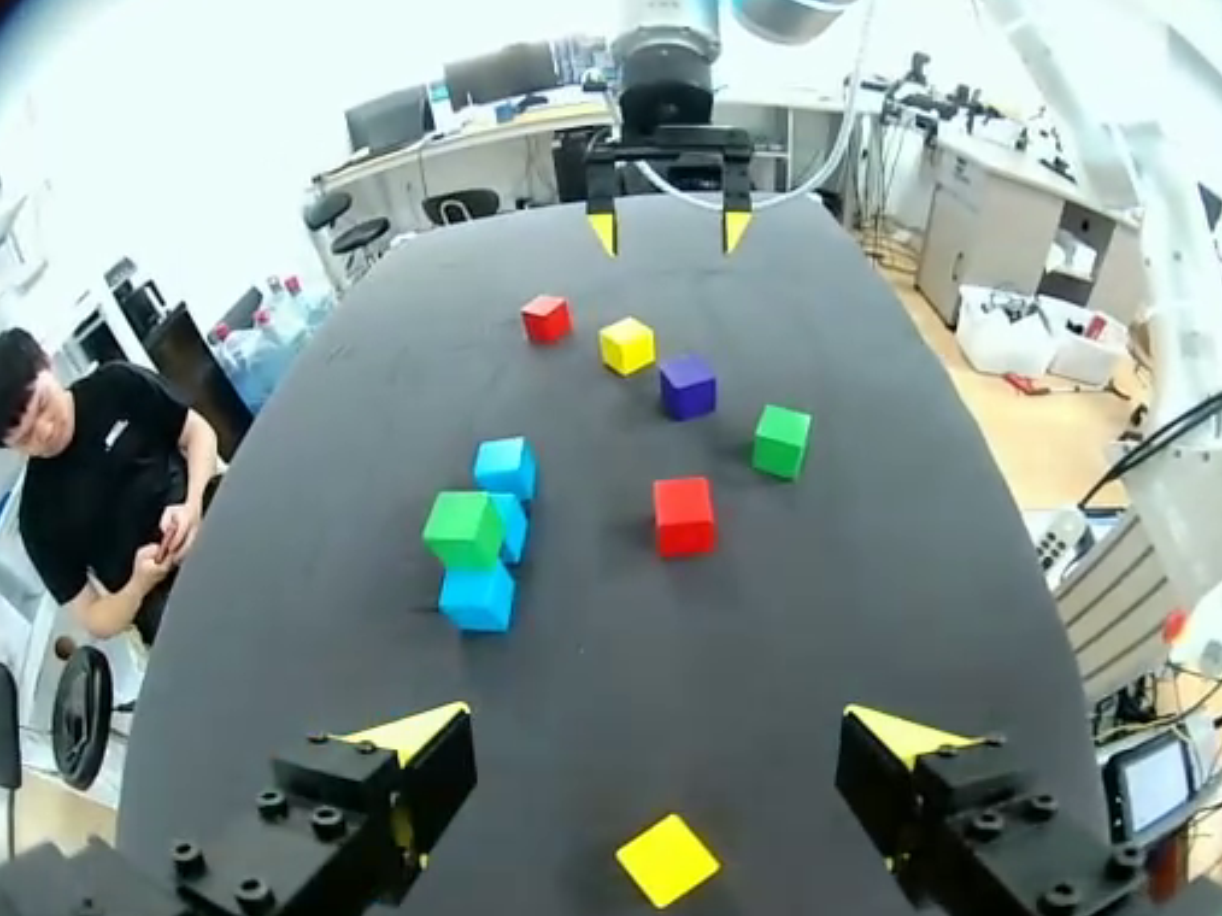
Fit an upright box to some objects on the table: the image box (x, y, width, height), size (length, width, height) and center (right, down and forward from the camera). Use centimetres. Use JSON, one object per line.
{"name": "blue cube", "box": [439, 564, 77, 68], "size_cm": [3.7, 2.5, 2.9], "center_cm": [-7.0, 7.6, 25.9]}
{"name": "red cube", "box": [653, 477, 63, 80], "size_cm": [3.2, 3.1, 3.0], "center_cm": [4.1, 3.4, 27.8]}

